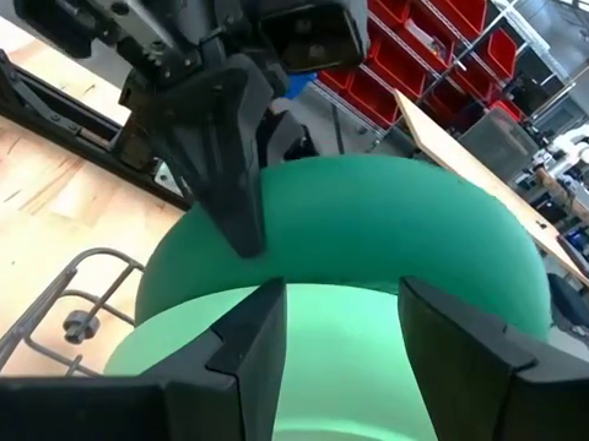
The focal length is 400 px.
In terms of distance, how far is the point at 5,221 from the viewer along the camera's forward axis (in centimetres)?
37.3

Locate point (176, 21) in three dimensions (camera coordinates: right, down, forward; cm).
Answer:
(-4.7, -8.0, 16.0)

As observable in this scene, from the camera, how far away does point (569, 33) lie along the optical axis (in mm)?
4087

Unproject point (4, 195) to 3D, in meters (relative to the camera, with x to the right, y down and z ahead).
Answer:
(-0.281, -0.024, 0.389)

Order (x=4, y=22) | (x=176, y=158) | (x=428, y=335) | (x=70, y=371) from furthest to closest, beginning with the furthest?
(x=4, y=22) > (x=70, y=371) > (x=176, y=158) > (x=428, y=335)

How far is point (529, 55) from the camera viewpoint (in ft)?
12.57

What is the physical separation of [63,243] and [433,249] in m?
0.38

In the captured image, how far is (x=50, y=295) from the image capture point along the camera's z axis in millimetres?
345

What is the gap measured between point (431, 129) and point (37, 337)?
2360mm

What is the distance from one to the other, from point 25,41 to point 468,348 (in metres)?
0.68

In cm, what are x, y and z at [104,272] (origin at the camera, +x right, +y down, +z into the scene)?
(-19.0, 5.2, 40.2)

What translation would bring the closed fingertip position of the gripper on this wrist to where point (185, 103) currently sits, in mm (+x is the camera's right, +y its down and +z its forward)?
(-59, -69, 62)

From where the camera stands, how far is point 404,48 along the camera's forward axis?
10.567 ft

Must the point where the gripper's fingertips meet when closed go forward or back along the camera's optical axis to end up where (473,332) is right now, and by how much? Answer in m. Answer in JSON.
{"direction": "back", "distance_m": 0.039}

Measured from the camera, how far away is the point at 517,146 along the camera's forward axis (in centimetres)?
298.1

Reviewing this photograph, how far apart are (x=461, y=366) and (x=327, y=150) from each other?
10.212ft

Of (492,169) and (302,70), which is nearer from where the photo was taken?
(302,70)

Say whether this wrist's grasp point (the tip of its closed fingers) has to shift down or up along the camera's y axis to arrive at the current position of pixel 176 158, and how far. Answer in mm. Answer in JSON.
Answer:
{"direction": "up", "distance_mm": 46}

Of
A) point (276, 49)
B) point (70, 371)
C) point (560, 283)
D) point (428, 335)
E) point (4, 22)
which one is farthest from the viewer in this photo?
point (560, 283)

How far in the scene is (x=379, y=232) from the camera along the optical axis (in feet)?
0.43

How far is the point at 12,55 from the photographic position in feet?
1.70

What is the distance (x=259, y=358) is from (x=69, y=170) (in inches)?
18.28

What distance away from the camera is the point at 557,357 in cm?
6.2

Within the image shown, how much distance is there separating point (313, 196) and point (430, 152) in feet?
6.33

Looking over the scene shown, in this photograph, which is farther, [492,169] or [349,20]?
[492,169]

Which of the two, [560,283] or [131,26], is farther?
[560,283]

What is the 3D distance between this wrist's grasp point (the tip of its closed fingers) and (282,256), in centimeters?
3.5
